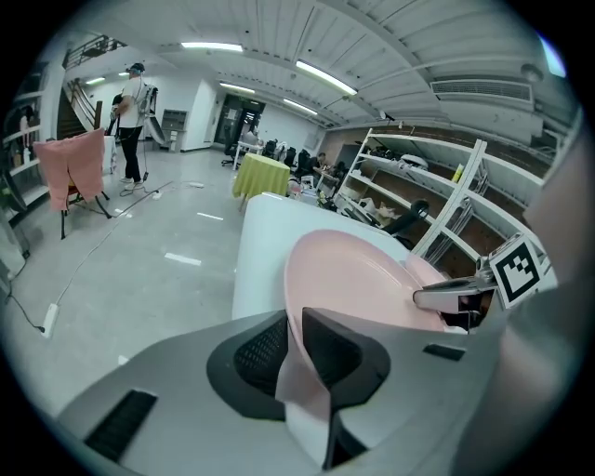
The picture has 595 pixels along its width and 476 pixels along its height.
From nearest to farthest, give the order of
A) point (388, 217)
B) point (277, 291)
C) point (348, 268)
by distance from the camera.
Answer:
1. point (277, 291)
2. point (348, 268)
3. point (388, 217)

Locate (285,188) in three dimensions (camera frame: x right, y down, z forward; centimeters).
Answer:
(-13.4, -64.1, 179.3)

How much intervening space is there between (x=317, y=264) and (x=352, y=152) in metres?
3.817

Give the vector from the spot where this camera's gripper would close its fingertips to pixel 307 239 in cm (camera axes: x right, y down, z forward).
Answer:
(0.6, -5.0, 6.2)

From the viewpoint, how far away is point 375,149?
204.0cm

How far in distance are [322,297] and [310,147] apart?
656.9 cm

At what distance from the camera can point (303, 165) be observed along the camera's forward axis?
378.4 cm

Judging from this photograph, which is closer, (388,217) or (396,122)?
(388,217)

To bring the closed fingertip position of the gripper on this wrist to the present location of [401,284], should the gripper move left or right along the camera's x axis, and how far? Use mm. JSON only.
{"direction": "right", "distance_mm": 165}

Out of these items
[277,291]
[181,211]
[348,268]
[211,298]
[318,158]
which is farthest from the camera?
[318,158]

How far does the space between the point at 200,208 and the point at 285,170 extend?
1183mm

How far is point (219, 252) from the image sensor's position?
46.88 inches

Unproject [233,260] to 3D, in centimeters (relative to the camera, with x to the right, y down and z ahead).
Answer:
(-55.6, 21.6, 118.5)

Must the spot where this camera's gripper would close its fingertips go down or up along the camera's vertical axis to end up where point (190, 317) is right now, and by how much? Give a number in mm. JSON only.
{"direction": "down", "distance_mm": 451}

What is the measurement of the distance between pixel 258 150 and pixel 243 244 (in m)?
3.765

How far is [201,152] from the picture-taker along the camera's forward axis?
398.2 cm

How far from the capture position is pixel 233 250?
128.0 centimetres

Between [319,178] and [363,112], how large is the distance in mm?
2408

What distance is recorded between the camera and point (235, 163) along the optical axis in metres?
3.271

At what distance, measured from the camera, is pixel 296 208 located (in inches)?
14.93

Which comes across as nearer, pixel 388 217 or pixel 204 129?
pixel 388 217

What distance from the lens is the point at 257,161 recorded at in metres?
1.443

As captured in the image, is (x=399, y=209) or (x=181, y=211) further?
(x=399, y=209)

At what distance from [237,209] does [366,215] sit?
1.781 m

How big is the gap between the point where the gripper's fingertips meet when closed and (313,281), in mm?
45

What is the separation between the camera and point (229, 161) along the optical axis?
359.1cm

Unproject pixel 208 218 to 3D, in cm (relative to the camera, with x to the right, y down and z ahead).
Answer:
(-102.0, -20.8, 148.3)
